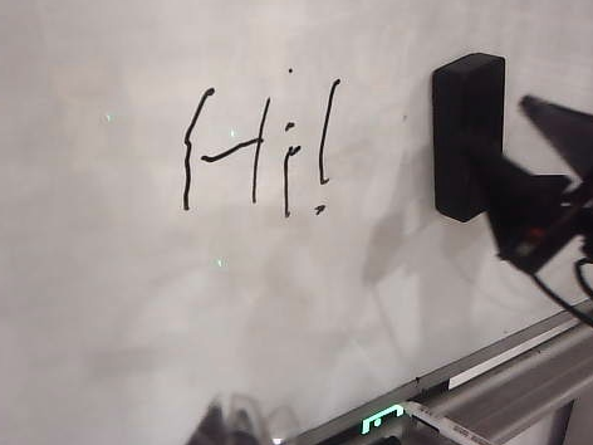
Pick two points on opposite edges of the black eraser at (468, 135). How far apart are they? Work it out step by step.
Physical size ≈ 12.6 cm
Edges: (468, 55), (468, 219)
Size in the image = 219 - 55 = 164 px
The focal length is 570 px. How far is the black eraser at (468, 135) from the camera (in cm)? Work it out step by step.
Depth = focal length × physical size / size in the image = 570 × 12.6 / 164 = 43.8 cm
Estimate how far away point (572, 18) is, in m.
0.473
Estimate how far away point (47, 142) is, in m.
0.286
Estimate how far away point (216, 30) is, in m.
0.313
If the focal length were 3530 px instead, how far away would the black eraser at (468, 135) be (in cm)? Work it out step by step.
Depth = focal length × physical size / size in the image = 3530 × 12.6 / 164 = 271.2 cm
